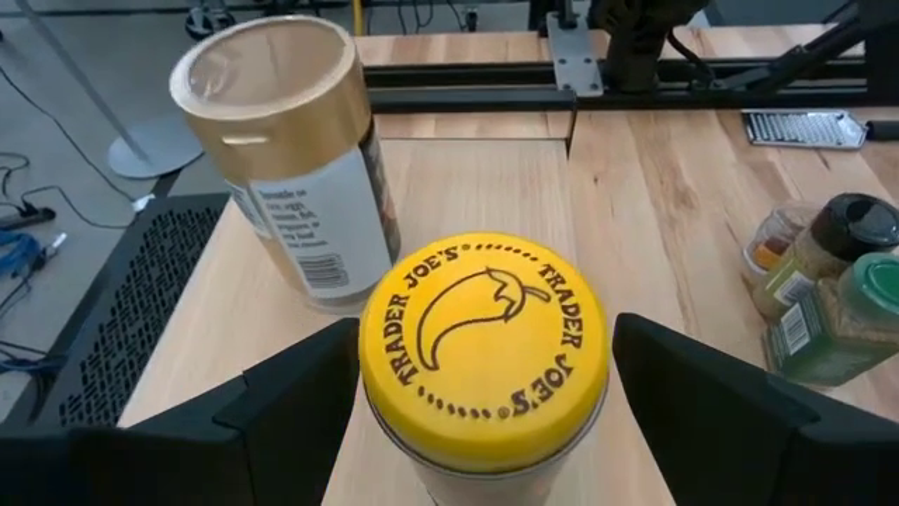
> To push the yellow-lidded jar @ (x=485, y=349) away from the black lid, which side of the yellow-lidded jar @ (x=485, y=349) does my hand go on, right or left, from the camera's view?
right
> If this picture were rotated 90 degrees counterclockwise, which of the black lid or the green-lidded jar @ (x=832, y=338) would be further left?
the black lid
> If the black lid gets picked up only if it is not farther from the camera than the yellow-lidded jar @ (x=485, y=349), does the black lid get picked up?
no
> Making a two-panel strip of the black lid and the yellow-lidded jar @ (x=485, y=349) arranged as they are in the photo, which panel goes on the right, the yellow-lidded jar @ (x=485, y=349) or the black lid?
the black lid
> The green-lidded jar @ (x=832, y=338) gets reached by a sideways scan starting at the image centre if the scan goes which way, right or left?
right
> After a quarter turn clockwise of the image, which of the black lid or the yellow-lidded jar @ (x=485, y=349) lies closer to the right edge?
the black lid
